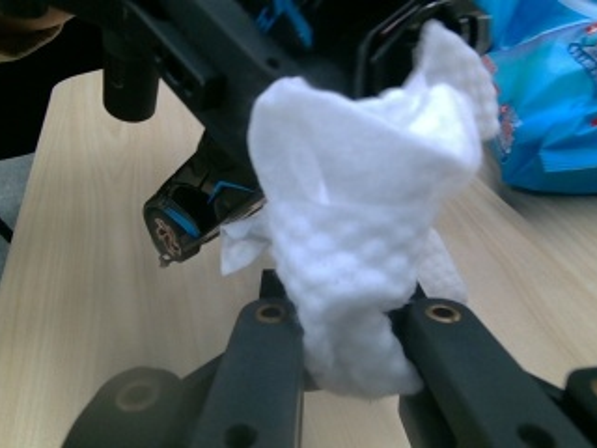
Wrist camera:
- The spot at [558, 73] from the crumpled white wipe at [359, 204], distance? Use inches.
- 8.3 in
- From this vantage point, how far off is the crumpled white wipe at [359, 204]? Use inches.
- 2.8 in
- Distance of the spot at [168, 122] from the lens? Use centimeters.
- 36.1 cm
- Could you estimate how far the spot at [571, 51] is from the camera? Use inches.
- 8.5 in
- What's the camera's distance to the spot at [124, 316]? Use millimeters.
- 214 mm
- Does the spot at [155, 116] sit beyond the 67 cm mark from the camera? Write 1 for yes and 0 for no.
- 0
